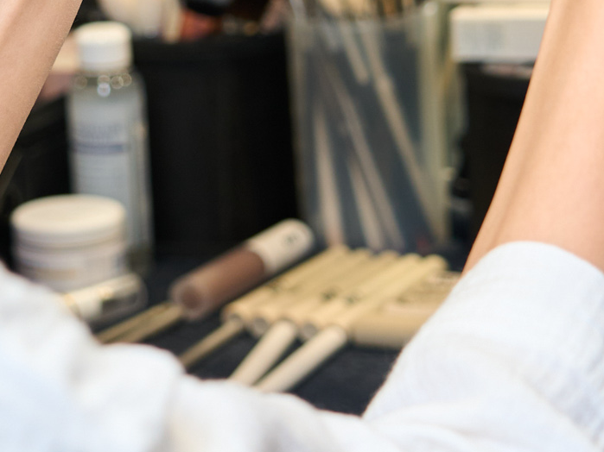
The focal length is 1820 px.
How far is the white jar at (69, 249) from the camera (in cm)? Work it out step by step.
Endpoints: (11, 242), (127, 242)
Physical span: about 6.5 cm
Apparent span = 127 - 11 = 116 px
Depth = focal length * physical span / apparent span = 1820 * 6.5 / 116 = 102.0 cm
